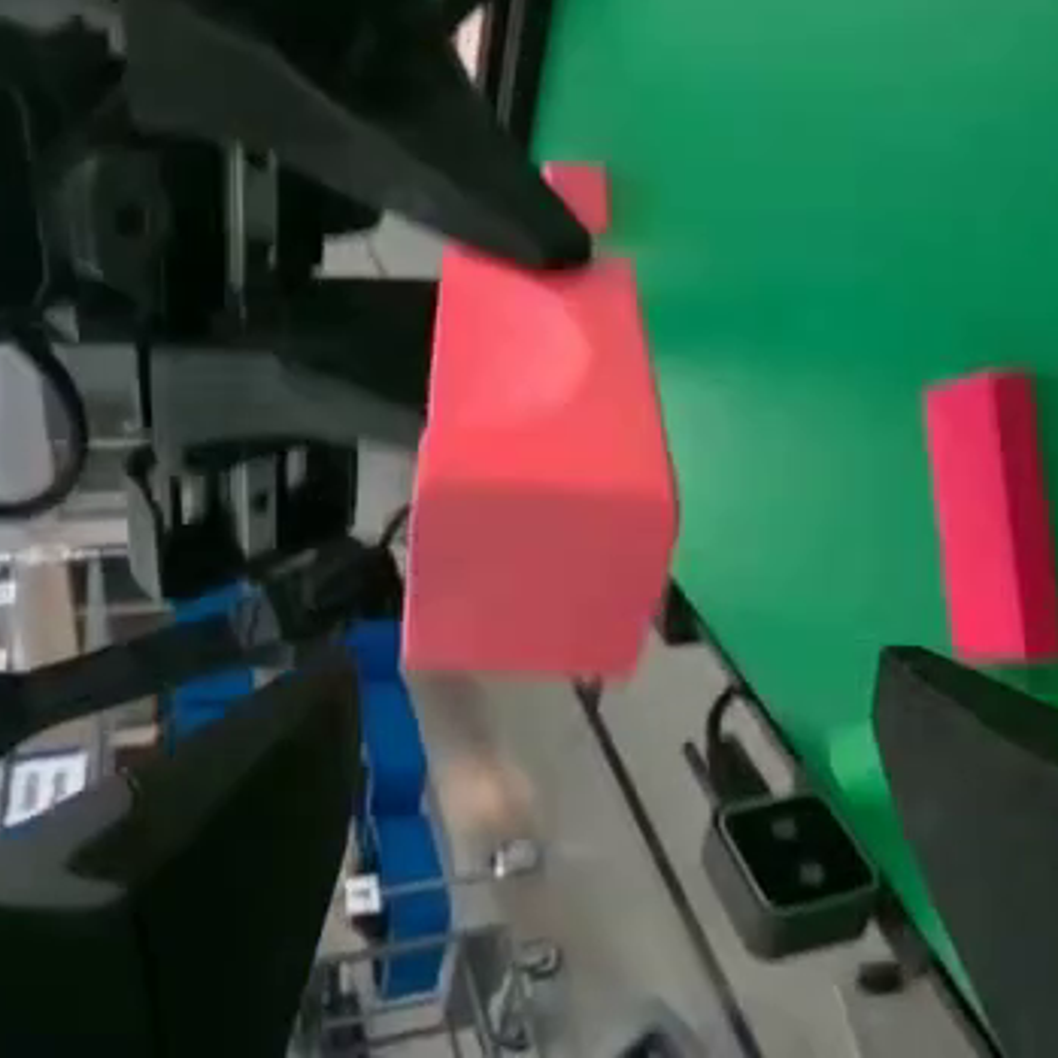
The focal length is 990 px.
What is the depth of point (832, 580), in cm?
34.0
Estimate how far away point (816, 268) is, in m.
0.341
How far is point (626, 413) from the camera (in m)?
0.121
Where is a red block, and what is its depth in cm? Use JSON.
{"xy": [983, 441], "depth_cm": 25.5}
